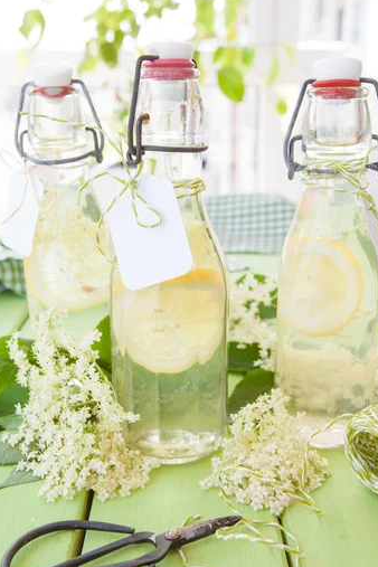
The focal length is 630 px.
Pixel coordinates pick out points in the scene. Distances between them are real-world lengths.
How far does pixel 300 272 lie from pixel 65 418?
0.22 meters

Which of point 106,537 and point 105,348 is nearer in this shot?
point 106,537

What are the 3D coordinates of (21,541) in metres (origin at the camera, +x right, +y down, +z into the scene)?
(-0.11, 0.16, 0.40)

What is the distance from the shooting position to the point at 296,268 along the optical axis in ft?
1.68

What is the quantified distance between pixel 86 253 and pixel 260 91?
2140 millimetres

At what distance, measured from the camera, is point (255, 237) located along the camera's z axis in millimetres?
1276

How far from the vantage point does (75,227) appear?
25.1 inches

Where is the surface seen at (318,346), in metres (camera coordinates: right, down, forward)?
(0.11, 0.05, 0.52)

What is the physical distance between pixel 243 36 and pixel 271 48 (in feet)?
0.48

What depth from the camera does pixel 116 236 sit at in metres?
0.46

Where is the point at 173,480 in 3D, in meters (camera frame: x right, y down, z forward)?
(-0.01, 0.15, 0.48)

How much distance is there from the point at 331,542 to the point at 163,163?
286 mm

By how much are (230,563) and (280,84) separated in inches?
93.2

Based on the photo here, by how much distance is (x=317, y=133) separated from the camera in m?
0.48

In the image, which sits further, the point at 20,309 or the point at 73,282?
the point at 20,309

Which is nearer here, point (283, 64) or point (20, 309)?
point (20, 309)

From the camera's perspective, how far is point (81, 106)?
0.61m

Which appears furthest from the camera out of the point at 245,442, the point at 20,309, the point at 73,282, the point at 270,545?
the point at 20,309

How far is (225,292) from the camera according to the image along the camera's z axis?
1.65 feet

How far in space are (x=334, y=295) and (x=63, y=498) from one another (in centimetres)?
26

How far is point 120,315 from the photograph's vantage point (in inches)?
19.4

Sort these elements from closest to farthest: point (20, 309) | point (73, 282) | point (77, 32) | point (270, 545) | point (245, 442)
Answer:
point (270, 545) → point (245, 442) → point (73, 282) → point (20, 309) → point (77, 32)

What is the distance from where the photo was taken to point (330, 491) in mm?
468
